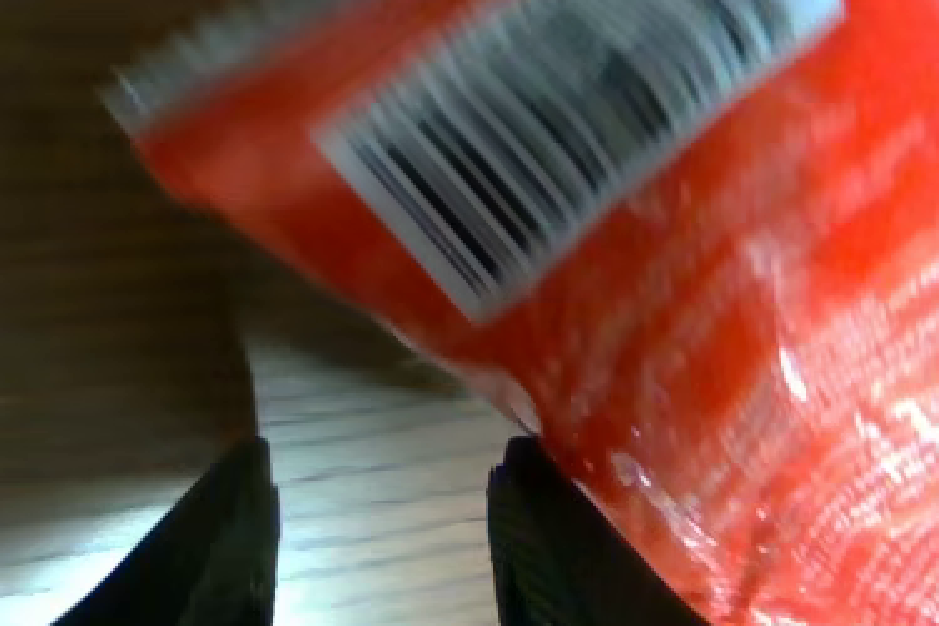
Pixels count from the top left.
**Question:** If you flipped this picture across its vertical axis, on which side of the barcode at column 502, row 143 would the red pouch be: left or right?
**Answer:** left

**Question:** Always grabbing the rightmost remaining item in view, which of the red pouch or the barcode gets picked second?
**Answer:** the barcode

